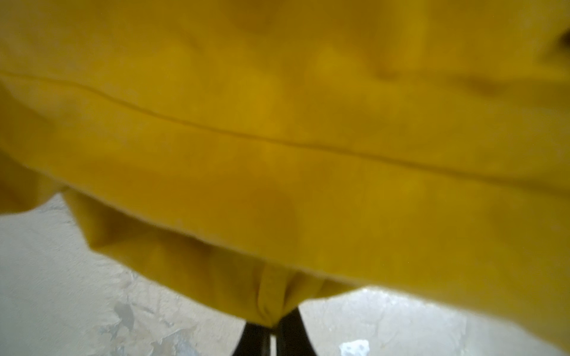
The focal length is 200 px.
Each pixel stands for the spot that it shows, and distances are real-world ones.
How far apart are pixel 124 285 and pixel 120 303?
14mm

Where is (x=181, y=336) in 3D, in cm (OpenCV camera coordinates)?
(-6.3, 10.5, 13.6)

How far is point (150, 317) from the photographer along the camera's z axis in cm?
13.9

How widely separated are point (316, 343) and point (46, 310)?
0.676 feet

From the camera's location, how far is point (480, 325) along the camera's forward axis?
0.105 meters

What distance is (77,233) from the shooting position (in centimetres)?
14.3

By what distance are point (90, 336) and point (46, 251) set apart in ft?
0.225

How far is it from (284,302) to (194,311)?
88 mm

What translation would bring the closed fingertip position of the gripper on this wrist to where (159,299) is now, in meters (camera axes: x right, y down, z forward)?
(-0.078, 0.030, 0.042)

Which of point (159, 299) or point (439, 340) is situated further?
point (159, 299)

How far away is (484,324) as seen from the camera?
10.5 cm

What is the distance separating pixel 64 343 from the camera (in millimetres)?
156

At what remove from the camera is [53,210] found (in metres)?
0.145

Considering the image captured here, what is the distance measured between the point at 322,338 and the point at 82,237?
0.575ft

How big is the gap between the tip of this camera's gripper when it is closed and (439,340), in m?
0.099

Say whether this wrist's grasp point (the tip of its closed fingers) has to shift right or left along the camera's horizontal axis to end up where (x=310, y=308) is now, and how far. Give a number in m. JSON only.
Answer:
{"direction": "right", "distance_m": 0.022}

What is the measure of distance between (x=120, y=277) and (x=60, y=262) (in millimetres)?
53

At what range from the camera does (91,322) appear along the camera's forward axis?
0.149m

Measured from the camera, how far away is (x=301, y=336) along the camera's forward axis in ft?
0.216

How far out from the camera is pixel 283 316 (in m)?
0.072

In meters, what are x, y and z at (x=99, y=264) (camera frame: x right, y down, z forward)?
(-0.125, 0.061, 0.142)

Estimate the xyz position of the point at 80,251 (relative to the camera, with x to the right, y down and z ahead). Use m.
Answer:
(-0.140, 0.054, 0.144)
